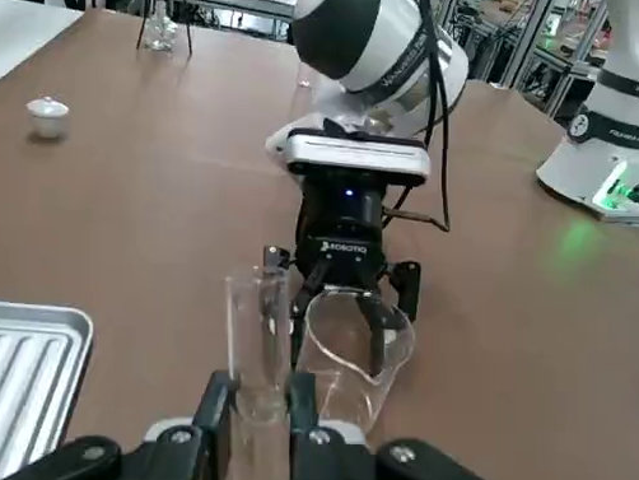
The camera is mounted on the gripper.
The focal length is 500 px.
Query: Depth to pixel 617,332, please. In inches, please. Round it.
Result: 23 in
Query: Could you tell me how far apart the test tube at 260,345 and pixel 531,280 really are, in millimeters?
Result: 559 mm
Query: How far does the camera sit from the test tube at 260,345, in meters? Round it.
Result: 0.14 m
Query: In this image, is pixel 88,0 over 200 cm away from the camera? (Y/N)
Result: N
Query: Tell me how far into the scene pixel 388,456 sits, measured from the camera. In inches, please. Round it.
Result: 4 in
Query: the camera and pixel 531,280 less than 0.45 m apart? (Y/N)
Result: N
